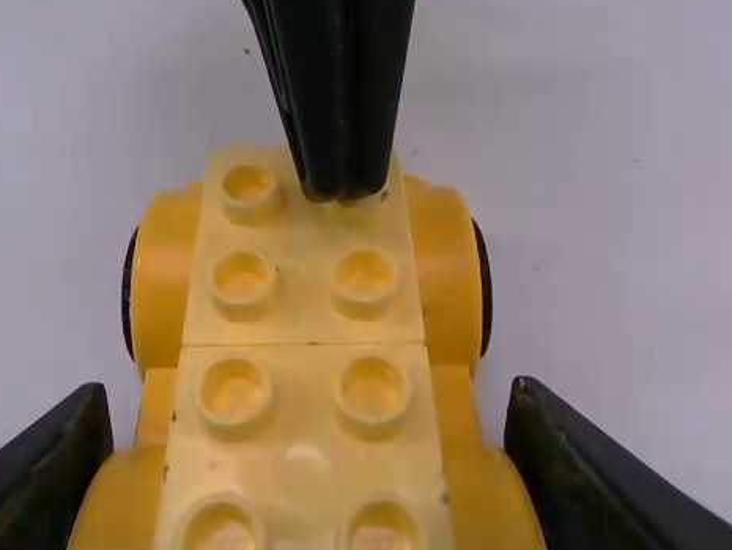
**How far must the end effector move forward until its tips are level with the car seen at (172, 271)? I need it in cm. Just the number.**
1.0

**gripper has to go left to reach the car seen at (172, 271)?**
Yes

